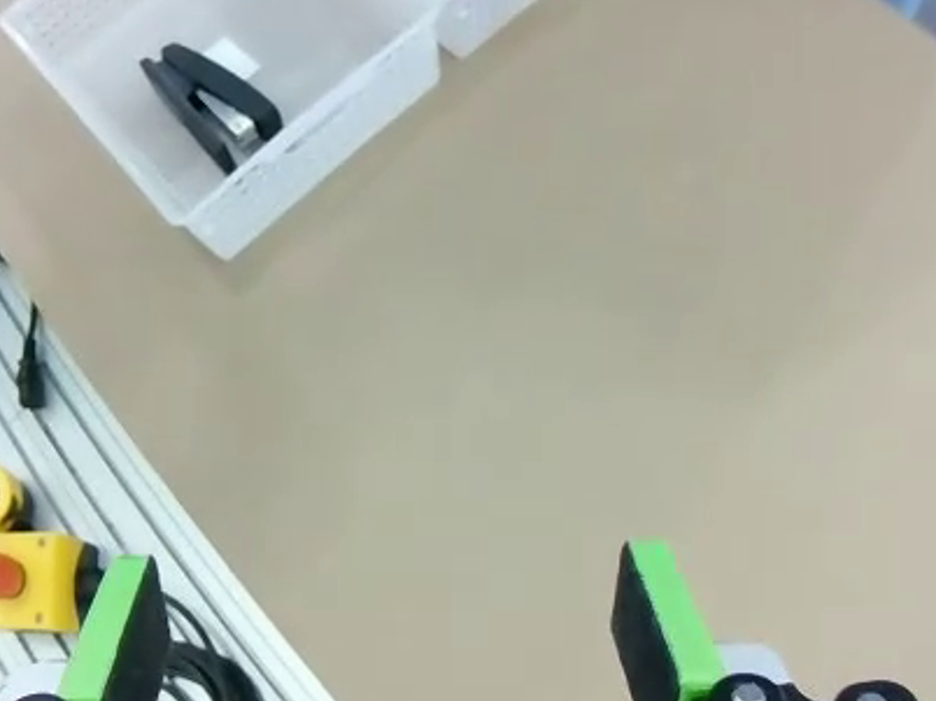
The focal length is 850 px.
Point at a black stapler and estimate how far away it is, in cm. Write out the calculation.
Pixel: (224, 112)
Edges: (180, 122), (234, 75)
Size in pixels = sqrt((234 - 180)^2 + (122 - 75)^2) = 72 px
Actual size: about 5.0 cm
Depth = focal length * actual size / size in pixels = 850 * 5.0 / 72 = 59.0 cm
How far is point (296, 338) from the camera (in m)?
0.511
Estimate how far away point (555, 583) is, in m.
0.424
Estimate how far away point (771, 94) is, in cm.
50.4
